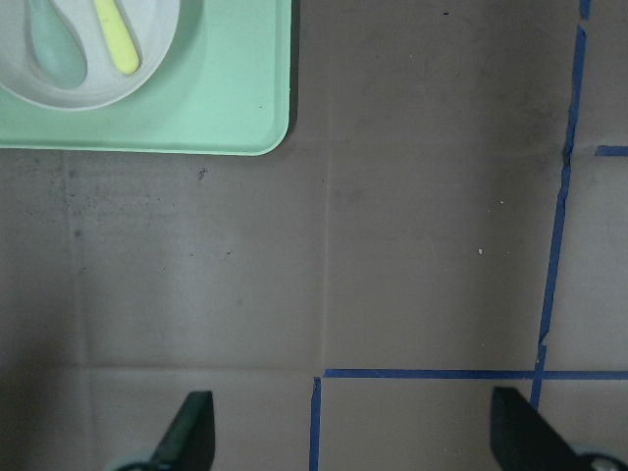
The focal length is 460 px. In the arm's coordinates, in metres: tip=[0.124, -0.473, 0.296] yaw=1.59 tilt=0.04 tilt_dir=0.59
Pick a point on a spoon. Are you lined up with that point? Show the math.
Spoon: at (60, 56)
Going straight down, the gripper lands at: (324, 255)
Gap right in the picture: about -0.233 m
Gap up in the picture: about 0.192 m
Picture right, in the arm's axes = (cos(yaw), sin(yaw)) = (cos(1.59), sin(1.59)) = (-0.019, 1.000)
Picture up, in the arm's axes = (-sin(yaw), cos(yaw)) = (-1.000, -0.019)
Move = gap right * picture right + gap up * picture up = -0.233 * (-0.019, 1.000) + 0.192 * (-1.000, -0.019) = (-0.188, -0.237) m
New position = tip + move = (0.124, -0.473) + (-0.188, -0.237) = (-0.064, -0.710) m
Distance to move = sqrt((-0.188)^2 + (-0.237)^2) = 0.303 m
Lined up (within 0.02 m)? 0.303 >= 0.02, so no
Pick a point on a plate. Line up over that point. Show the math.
Plate: at (151, 20)
Going straight down, the gripper lands at: (324, 255)
Gap right in the picture: about -0.149 m
Gap up in the picture: about 0.220 m
Picture right, in the arm's axes = (cos(yaw), sin(yaw)) = (cos(1.59), sin(1.59)) = (-0.019, 1.000)
Picture up, in the arm's axes = (-sin(yaw), cos(yaw)) = (-1.000, -0.019)
Move = gap right * picture right + gap up * picture up = -0.149 * (-0.019, 1.000) + 0.220 * (-1.000, -0.019) = (-0.217, -0.153) m
New position = tip + move = (0.124, -0.473) + (-0.217, -0.153) = (-0.093, -0.626) m
Distance to move = sqrt((-0.217)^2 + (-0.153)^2) = 0.266 m
Lined up already (within 0.02 m)? 0.266 >= 0.02, so no
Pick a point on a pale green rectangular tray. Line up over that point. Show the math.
Pale green rectangular tray: at (217, 97)
Going straight down, the gripper lands at: (324, 255)
Gap right in the picture: about -0.095 m
Gap up in the picture: about 0.152 m
Picture right, in the arm's axes = (cos(yaw), sin(yaw)) = (cos(1.59), sin(1.59)) = (-0.019, 1.000)
Picture up, in the arm's axes = (-sin(yaw), cos(yaw)) = (-1.000, -0.019)
Move = gap right * picture right + gap up * picture up = -0.095 * (-0.019, 1.000) + 0.152 * (-1.000, -0.019) = (-0.150, -0.098) m
New position = tip + move = (0.124, -0.473) + (-0.150, -0.098) = (-0.026, -0.571) m
Distance to move = sqrt((-0.150)^2 + (-0.098)^2) = 0.179 m
Lined up already (within 0.02 m)? 0.179 >= 0.02, so no
